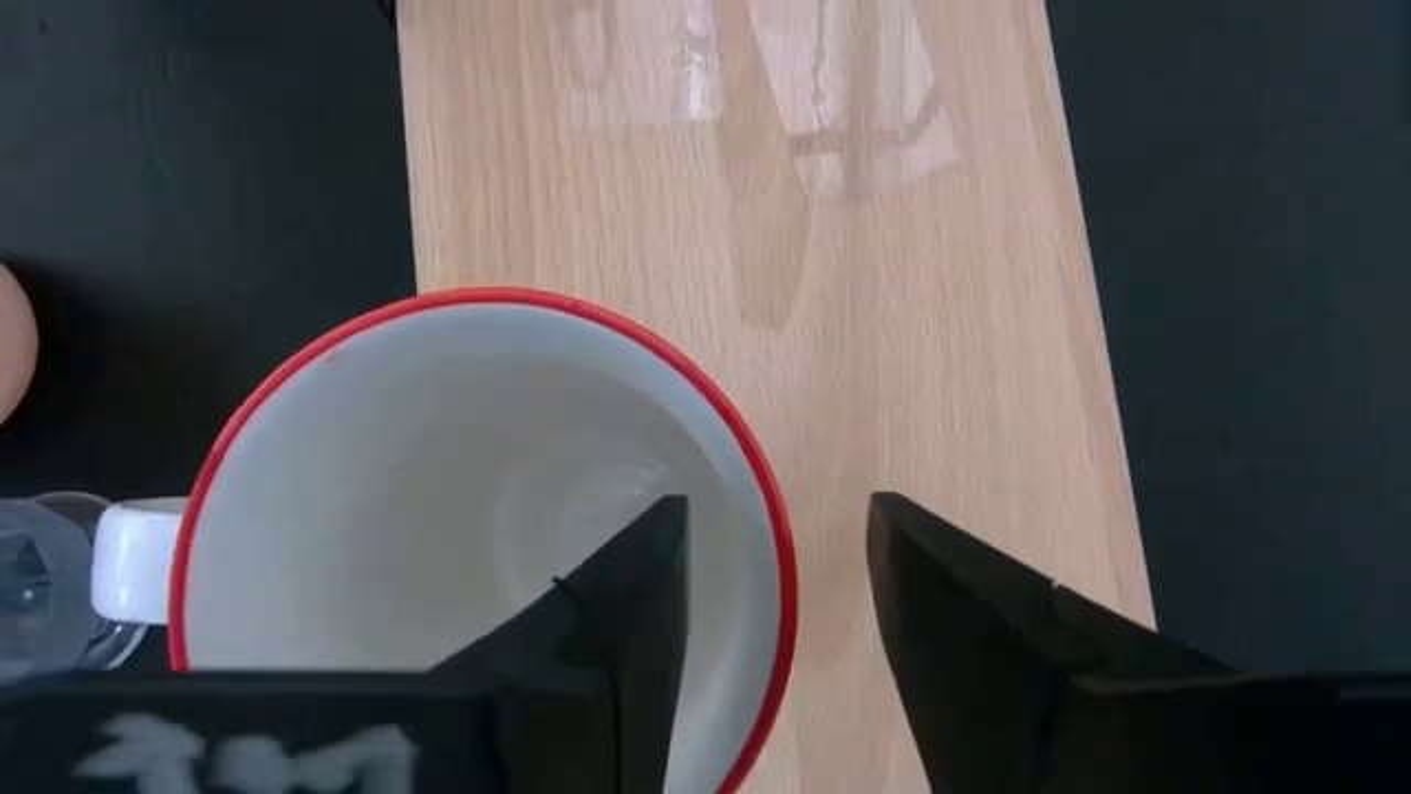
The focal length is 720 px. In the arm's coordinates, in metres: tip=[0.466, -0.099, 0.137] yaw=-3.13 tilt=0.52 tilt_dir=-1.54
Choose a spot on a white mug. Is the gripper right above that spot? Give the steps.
White mug: pixel (439, 506)
Going straight down, the gripper lands at: (778, 520)
Gap right in the image ~ -0.063 m
Gap up in the image ~ 0.003 m
Image right, in the arm's axes = (cos(yaw), sin(yaw)) = (cos(-3.13), sin(-3.13)) = (-1.000, -0.012)
Image up, in the arm's axes = (-sin(yaw), cos(yaw)) = (0.012, -1.000)
Move = gap right * image right + gap up * image up = -0.063 * (-1.000, -0.012) + 0.003 * (0.012, -1.000) = (0.063, -0.002) m
Target = tip + move = (0.466, -0.099) + (0.063, -0.002) = (0.529, -0.101) m
Distance to move = sqrt(0.063**2 + (-0.002)**2) = 0.063 m
Lined up (within 0.02 m)? 0.063 >= 0.02, so no
